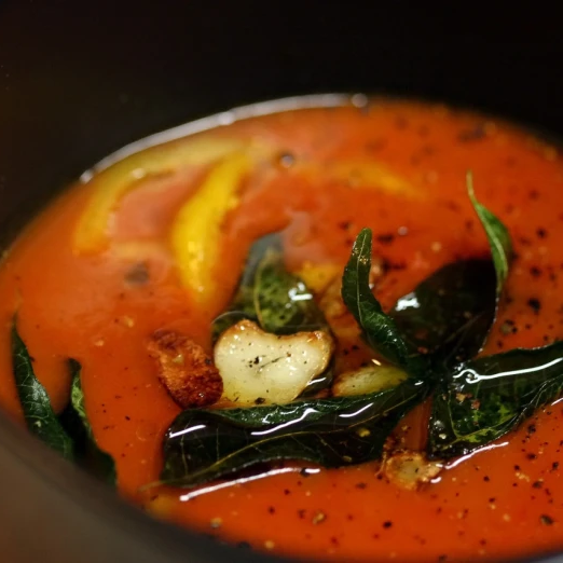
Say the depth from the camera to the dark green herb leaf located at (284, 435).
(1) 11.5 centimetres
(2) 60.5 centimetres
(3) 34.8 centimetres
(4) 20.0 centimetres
4
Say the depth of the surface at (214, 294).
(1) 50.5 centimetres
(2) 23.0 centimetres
2
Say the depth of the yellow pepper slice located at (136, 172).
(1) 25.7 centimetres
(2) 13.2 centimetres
1
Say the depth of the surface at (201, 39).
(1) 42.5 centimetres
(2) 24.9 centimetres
2
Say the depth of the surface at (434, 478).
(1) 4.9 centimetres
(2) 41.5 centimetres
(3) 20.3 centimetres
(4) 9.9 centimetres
3
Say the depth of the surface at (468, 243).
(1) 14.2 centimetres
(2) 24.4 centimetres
2
